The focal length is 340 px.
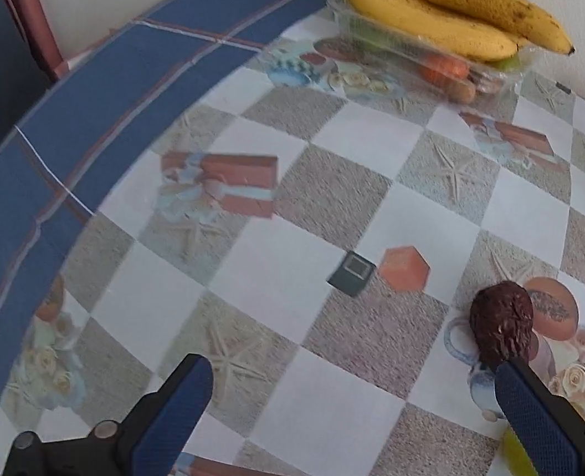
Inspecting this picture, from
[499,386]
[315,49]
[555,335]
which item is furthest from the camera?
[315,49]

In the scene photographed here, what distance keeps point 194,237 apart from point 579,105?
403 millimetres

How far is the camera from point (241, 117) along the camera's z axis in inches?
10.21

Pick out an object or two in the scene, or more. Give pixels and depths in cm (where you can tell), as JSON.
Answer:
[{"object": "dark wrinkled fruit", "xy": [502, 322], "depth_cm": 14.7}, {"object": "green fruit", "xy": [520, 463], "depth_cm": 11.5}, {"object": "clear plastic tray", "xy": [401, 50]}]

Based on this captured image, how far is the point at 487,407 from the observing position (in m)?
0.153

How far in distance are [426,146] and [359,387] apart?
0.174 m

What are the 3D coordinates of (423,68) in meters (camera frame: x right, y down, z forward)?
(0.107, -0.150, 0.254)

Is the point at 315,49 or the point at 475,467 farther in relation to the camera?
the point at 315,49

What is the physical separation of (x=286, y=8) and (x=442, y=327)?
0.394 meters

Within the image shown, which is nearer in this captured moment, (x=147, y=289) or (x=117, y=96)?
(x=147, y=289)

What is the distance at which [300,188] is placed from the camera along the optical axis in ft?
0.732

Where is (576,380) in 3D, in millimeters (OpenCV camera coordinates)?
(180, 92, 147)

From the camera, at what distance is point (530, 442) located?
0.065 metres

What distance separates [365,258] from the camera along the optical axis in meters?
0.198

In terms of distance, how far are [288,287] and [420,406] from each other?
0.101 meters

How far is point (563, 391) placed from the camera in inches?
5.77

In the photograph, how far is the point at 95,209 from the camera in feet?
0.777

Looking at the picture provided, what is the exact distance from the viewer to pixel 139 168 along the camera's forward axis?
0.810 ft
